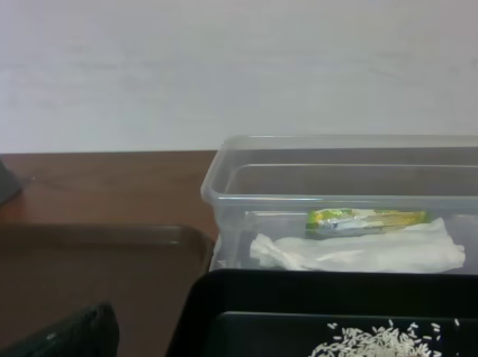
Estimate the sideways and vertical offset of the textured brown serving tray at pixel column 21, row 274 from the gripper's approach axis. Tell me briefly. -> It's 10.4 in to the left and 5.5 in down.
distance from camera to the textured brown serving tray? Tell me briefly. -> About 13.8 in.
